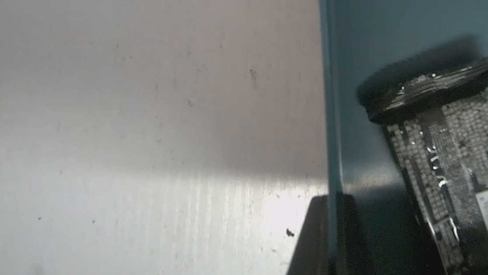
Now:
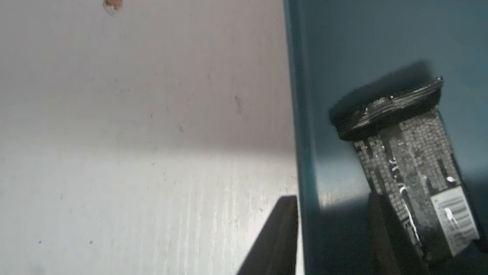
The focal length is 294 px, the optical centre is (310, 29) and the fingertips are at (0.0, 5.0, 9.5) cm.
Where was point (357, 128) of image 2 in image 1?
[391, 110]
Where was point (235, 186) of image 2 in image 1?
[249, 168]
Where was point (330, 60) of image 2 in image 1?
[361, 31]
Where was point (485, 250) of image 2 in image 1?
out of view
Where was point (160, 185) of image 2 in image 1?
[166, 163]
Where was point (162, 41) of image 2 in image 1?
[168, 4]
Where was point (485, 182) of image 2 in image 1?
out of view
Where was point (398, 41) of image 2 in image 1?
[444, 11]
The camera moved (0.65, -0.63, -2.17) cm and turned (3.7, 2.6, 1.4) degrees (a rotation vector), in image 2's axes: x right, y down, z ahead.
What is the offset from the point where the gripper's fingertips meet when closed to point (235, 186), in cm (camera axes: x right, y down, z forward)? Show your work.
Match in image 1: (249, 168)
Lens distortion: small, but non-square pixels can throw off triangulation
Depth by eye ≈ 14.5 cm
Right of the camera ≈ -3.7 cm
Down from the camera ≈ 7.3 cm
From the fingertips = (right, down, depth) - fingertips = (-3.7, 7.3, 14.5) - (0.0, 5.0, 9.5) = (-3.7, 2.3, 5.0) cm
Between the fingers? no
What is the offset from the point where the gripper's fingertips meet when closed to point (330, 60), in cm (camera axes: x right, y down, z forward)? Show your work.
Match in image 1: (361, 31)
Lens distortion: small
Without the rotation = (361, 31) rotated by (-3.7, -2.6, -1.4) degrees = (348, 49)
Shift in x = 348 - 330 = 18 px
Pixels from centre = 348 - 310 = 38 px
Depth = (focal length · move right - pixels from centre · move ahead) / shift = (294 · 0.65 - 38 · (-2.17)) / 18 = (191.1 - (-82.46)) / 18 = 273.56 / 18 = 15.2 cm
Right of the camera = (x - centre x) · depth / focal length = (330 - 310) · 15.2 / 294 = 1.0 cm
Down from the camera = (y - centre y) · depth / focal length = (60 - 29) · 15.2 / 294 = 1.6 cm
From the fingertips = (right, down, depth) - fingertips = (1.0, 1.6, 15.2) - (0.0, 5.0, 9.5) = (1.0, -3.4, 5.7) cm
Between the fingers? no
